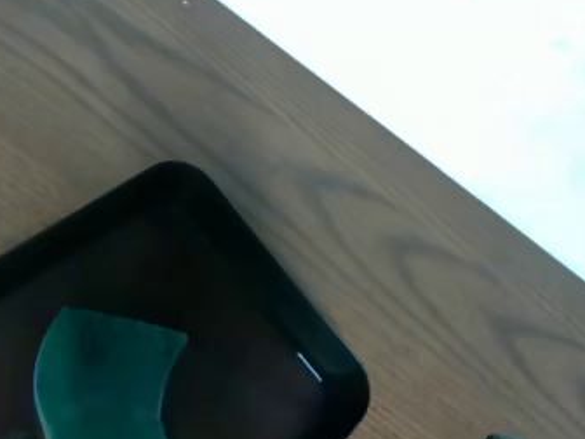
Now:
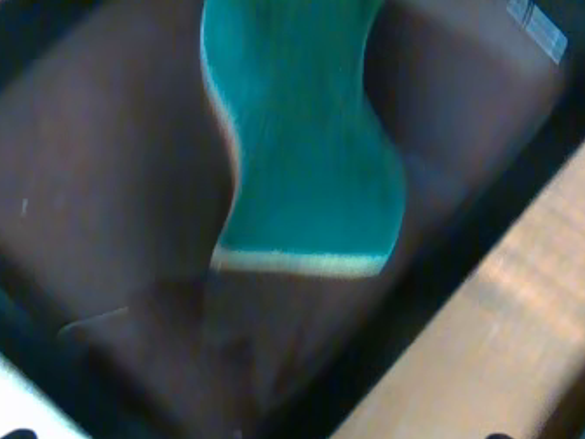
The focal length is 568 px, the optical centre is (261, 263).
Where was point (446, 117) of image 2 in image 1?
[229, 432]
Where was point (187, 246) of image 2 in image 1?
out of view
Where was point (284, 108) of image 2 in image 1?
[93, 433]
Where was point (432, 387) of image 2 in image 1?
out of view
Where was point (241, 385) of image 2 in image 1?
out of view
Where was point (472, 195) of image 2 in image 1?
out of view
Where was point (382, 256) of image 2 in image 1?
out of view
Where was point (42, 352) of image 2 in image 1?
out of view
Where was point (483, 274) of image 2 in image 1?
out of view
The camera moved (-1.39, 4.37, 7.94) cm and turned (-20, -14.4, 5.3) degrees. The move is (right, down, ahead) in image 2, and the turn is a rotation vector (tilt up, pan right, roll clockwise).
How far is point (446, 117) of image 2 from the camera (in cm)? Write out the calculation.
Same point in image 1: (229, 432)
Lens distortion: small
Without the rotation = (229, 432) rotated by (20, 14.4, -5.3) degrees = (379, 225)
Disparity in y = 225 - 117 = 108 px
Pixels from centre = 225 - 263 = -38 px
Depth = (focal length × move down - pixels from centre × move ahead) / disparity = (568 × 4.37 - (-38) × 7.94) / 108 = (2482.16 - (-301.72)) / 108 = 2783.88 / 108 = 25.8 cm
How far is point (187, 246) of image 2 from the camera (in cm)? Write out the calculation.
Same point in image 1: out of view, so can't triangulate
Depth ≈ 23.1 cm
